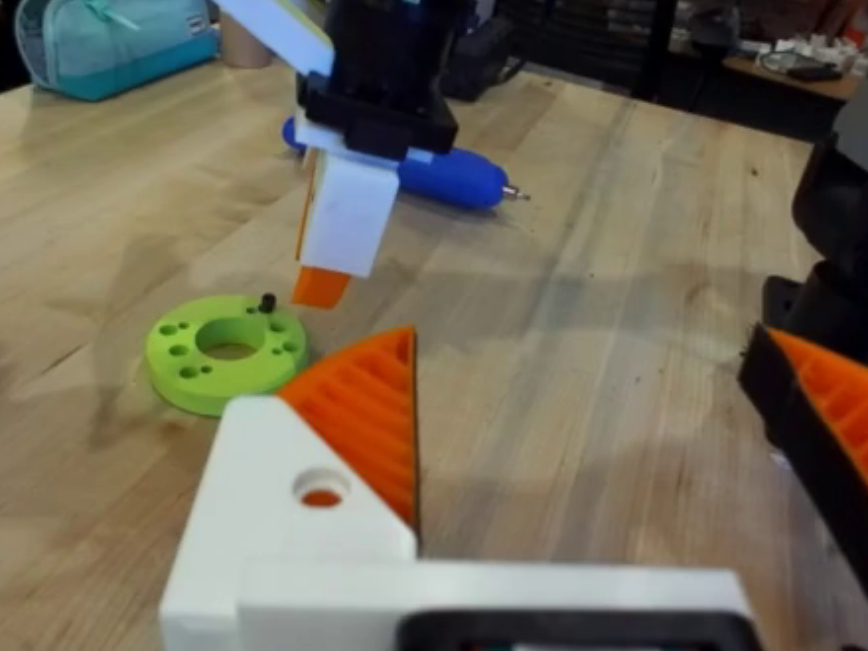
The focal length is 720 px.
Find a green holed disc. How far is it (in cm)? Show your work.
Pixel: (216, 324)
Edge pixels: (152, 382), (296, 318)
Size in the image = sqrt((296 - 152)^2 + (382 - 318)^2) = 158 px
Real size ≈ 9.0 cm
Depth = focal length * real size / size in the image = 720 * 9.0 / 158 = 41.0 cm
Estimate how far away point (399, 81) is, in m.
0.32
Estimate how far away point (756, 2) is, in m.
1.68
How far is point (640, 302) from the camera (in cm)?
53.3
